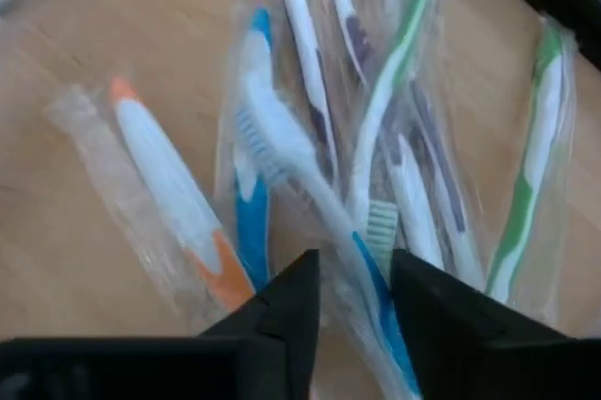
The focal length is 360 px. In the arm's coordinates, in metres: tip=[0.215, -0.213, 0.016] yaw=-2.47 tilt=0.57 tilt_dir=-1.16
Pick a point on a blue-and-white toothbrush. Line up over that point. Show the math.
Blue-and-white toothbrush: at (295, 150)
Going straight down, the gripper lands at: (350, 262)
Gap right in the picture ≈ -0.018 m
Gap up in the picture ≈ 0.035 m
Picture right, in the arm's axes = (cos(yaw), sin(yaw)) = (cos(-2.47), sin(-2.47)) = (-0.783, -0.622)
Picture up, in the arm's axes = (-sin(yaw), cos(yaw)) = (0.622, -0.783)
Move = gap right · picture right + gap up · picture up = -0.018 · (-0.783, -0.622) + 0.035 · (0.622, -0.783) = (0.036, -0.016) m
New position = tip + move = (0.215, -0.213) + (0.036, -0.016) = (0.251, -0.229) m
Distance to move = √(0.036² + (-0.016)²) = 0.039 m
Lined up already (within 0.02 m)? 0.039 ≥ 0.02, so no
